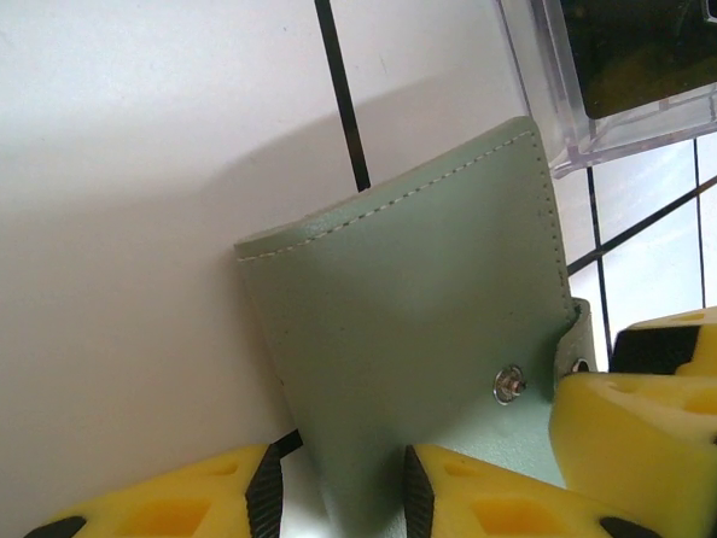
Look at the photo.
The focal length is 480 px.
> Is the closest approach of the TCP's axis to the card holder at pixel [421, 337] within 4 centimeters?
yes
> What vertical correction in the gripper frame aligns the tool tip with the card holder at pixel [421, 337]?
up by 2.5 centimeters
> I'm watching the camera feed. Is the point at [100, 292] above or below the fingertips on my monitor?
above
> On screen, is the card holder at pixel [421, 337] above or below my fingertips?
above
